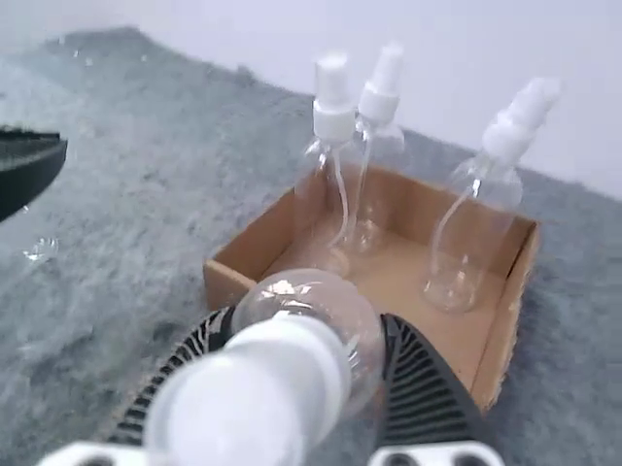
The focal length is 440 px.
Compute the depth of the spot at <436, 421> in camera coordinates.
about 8.6 centimeters
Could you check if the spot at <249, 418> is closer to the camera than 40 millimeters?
no
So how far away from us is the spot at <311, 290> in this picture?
about 11.8 centimeters
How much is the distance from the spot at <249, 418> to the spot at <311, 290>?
about 5.6 centimeters
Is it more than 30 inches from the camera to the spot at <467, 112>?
no
